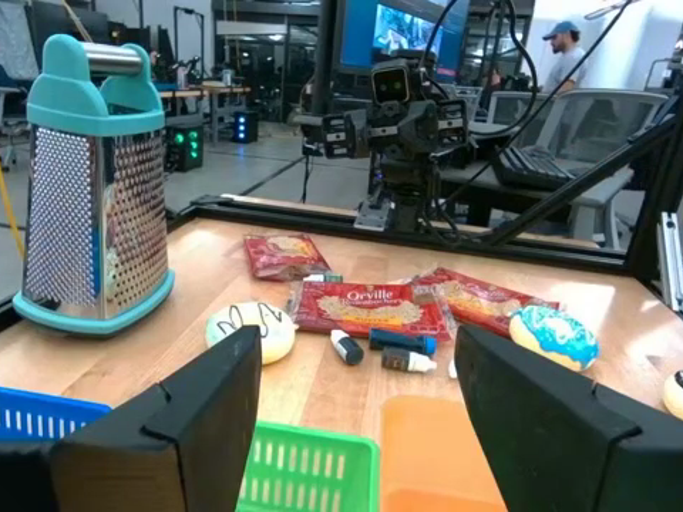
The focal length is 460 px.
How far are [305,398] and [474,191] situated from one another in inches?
30.02

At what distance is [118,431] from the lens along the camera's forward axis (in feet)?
0.19

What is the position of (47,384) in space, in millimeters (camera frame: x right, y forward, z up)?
(-239, 358, -105)

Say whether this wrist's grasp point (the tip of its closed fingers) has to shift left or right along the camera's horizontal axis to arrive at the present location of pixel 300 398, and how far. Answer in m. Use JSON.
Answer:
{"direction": "left", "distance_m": 0.038}

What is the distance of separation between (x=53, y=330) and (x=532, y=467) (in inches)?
18.54

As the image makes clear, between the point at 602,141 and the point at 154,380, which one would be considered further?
the point at 602,141

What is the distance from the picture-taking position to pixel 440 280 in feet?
1.97

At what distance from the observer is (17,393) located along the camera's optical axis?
0.27 m

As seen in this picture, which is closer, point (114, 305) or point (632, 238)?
point (114, 305)

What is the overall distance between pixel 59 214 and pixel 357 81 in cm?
96.5

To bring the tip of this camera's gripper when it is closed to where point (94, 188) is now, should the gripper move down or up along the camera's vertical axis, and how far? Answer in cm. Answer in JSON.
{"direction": "up", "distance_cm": 7.7}

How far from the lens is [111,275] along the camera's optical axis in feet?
1.33

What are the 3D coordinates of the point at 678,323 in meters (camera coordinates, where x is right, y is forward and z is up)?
(0.418, 0.592, -0.084)

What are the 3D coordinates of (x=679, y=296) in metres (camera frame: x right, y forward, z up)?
(0.451, 0.637, -0.055)

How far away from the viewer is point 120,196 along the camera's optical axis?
1.291 ft

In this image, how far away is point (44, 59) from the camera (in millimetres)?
342

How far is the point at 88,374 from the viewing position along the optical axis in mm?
375

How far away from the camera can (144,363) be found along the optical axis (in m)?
0.40

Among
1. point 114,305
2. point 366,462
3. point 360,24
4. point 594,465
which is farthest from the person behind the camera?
point 360,24

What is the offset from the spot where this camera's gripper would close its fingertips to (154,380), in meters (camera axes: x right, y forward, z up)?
(-0.162, 0.270, -0.085)

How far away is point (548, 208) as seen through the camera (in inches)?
28.32

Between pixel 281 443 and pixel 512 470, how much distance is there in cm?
20.7

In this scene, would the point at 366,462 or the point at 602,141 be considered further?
the point at 602,141

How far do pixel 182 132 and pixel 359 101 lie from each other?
13.345 ft

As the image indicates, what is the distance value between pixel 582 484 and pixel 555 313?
17.98 inches

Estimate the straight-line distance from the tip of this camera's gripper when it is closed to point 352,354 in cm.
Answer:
32.8

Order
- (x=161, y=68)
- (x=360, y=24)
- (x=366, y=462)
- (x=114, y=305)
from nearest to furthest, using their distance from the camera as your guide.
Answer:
(x=366, y=462) → (x=114, y=305) → (x=360, y=24) → (x=161, y=68)
